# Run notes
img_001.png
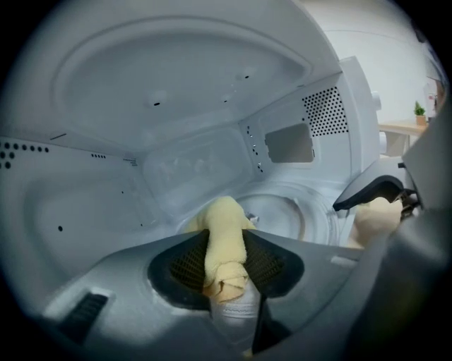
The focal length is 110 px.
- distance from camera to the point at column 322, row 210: 4.5 in
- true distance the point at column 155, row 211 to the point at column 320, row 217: 11.4 in
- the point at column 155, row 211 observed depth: 7.9 in
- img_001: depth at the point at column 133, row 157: 6.9 in
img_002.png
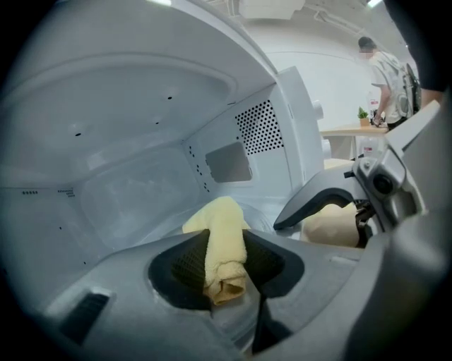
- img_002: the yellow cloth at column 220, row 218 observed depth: 3.7 in
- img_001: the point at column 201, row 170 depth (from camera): 10.3 in
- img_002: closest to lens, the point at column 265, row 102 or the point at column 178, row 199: the point at column 265, row 102
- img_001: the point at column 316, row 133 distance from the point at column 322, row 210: 4.7 in
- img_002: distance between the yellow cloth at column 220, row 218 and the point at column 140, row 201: 8.4 in
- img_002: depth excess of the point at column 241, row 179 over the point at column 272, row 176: 1.7 in
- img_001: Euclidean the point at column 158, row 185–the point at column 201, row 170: 4.2 in
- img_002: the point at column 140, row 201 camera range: 7.8 in
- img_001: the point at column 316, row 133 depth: 5.2 in
